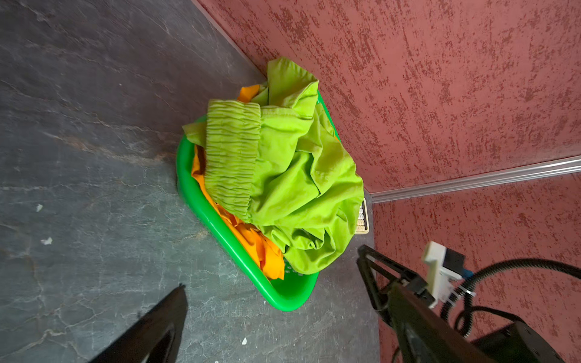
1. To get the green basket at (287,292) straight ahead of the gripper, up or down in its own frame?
down
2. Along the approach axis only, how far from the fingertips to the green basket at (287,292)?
0.124 m
